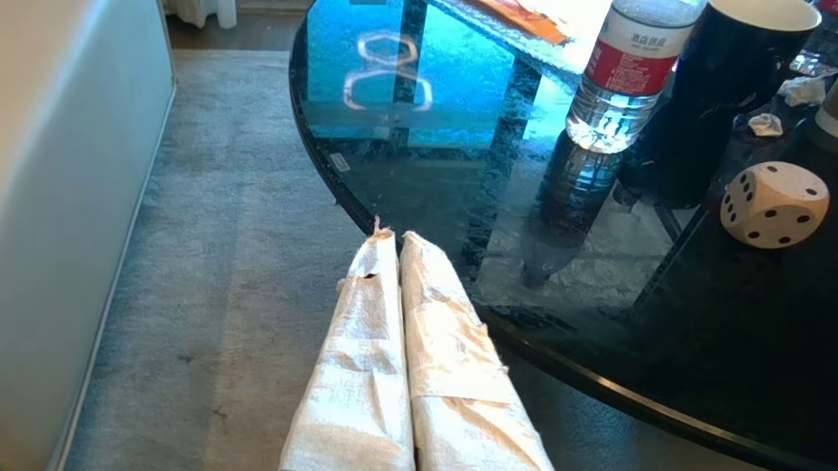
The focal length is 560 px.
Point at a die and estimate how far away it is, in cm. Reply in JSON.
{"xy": [777, 195], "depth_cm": 39.9}
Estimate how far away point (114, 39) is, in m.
0.710
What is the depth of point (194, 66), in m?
1.390
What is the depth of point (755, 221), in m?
0.414
